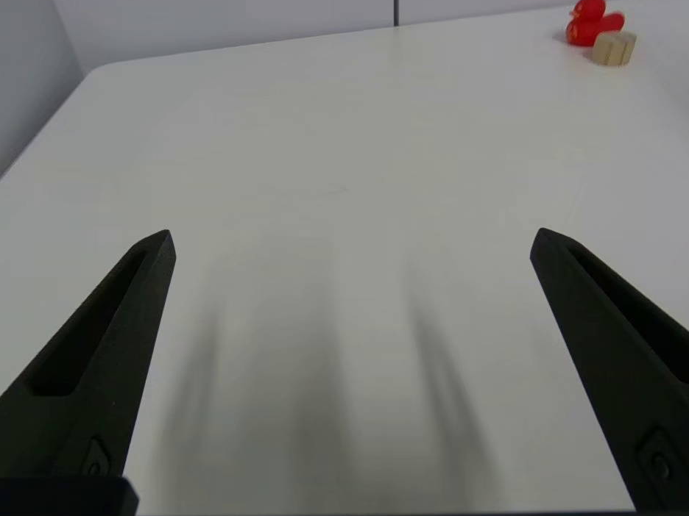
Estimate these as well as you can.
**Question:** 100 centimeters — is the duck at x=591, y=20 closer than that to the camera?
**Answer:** Yes.

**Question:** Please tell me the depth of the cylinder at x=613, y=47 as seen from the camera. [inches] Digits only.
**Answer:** 17.1

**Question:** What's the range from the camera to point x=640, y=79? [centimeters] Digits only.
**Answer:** 41.9

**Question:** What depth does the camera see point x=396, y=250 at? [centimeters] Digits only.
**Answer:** 28.0

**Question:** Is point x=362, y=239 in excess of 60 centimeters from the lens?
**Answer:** No.

